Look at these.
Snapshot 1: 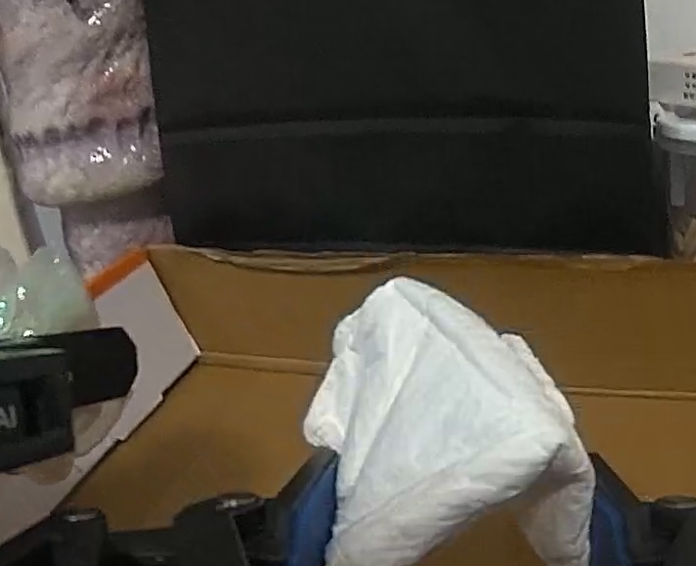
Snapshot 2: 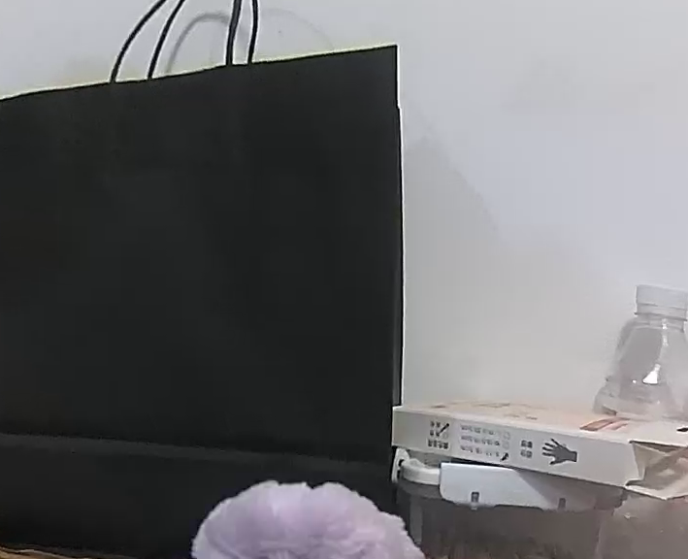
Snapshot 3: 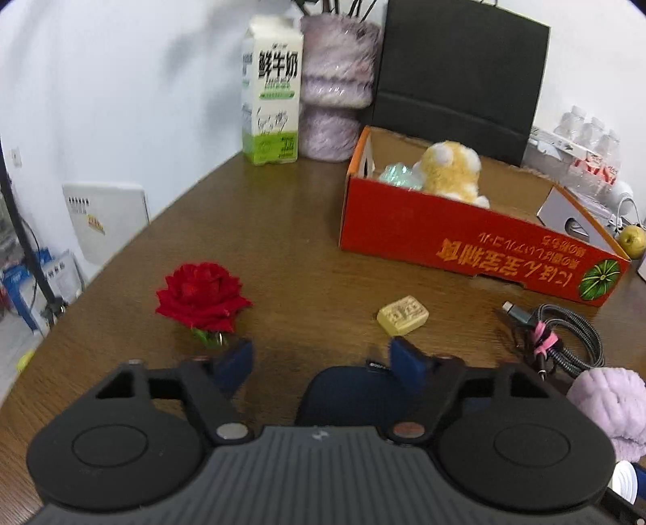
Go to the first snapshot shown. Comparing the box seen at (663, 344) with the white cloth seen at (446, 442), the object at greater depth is the box.
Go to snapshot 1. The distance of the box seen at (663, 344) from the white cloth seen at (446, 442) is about 21.5cm.
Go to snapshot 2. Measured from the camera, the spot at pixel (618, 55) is 44.2cm away.
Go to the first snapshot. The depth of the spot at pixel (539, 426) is 10.7cm.
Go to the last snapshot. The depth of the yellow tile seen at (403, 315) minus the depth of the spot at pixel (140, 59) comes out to -27.4cm.
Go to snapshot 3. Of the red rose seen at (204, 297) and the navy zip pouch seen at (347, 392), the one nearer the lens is the navy zip pouch.
